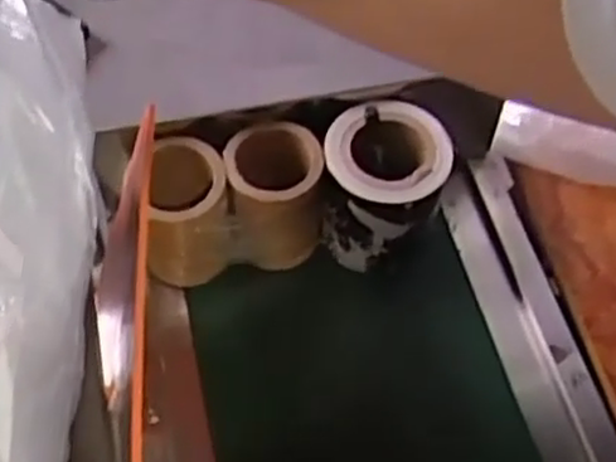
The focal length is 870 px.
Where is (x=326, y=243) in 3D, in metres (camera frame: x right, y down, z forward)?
(0.020, 0.013, 0.941)

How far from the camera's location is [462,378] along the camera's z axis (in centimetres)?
94.9

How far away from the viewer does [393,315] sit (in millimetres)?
942

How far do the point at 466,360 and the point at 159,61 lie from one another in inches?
18.18

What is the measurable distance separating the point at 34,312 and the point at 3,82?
157 mm

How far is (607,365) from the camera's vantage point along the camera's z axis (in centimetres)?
89.4

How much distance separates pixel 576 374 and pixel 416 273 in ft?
0.63

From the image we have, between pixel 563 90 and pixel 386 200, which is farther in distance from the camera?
pixel 386 200

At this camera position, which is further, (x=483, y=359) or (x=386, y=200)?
(x=483, y=359)

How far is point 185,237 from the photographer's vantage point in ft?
2.81

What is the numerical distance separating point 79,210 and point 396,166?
1.337 ft

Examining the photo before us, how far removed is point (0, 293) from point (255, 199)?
43.5 centimetres

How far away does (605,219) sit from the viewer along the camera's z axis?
37.59 inches

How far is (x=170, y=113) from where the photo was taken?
0.83 m

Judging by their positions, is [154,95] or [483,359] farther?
[483,359]

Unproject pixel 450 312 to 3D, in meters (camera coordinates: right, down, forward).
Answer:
(0.155, 0.089, 0.966)

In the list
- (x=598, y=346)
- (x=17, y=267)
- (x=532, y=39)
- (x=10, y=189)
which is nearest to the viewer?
(x=532, y=39)

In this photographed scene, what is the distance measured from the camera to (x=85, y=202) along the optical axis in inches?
20.42

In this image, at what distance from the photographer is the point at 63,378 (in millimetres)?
453

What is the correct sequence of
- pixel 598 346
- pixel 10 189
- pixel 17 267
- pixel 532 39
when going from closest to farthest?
pixel 532 39
pixel 17 267
pixel 10 189
pixel 598 346

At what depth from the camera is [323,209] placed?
2.915 feet

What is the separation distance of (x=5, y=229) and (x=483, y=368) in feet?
2.06

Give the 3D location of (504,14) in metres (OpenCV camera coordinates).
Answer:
(0.070, -0.077, 0.309)
